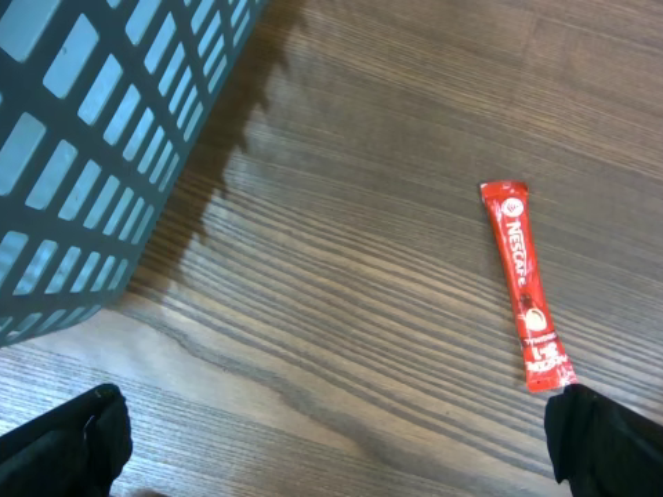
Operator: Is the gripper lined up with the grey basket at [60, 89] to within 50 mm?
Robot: No.
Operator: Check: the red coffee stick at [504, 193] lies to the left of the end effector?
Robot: No.
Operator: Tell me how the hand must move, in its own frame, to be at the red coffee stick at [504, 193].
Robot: 118 mm to the right, 37 mm down, 247 mm forward.
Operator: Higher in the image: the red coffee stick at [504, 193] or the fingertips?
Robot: The red coffee stick at [504, 193].
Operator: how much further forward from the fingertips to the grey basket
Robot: About 86 mm.
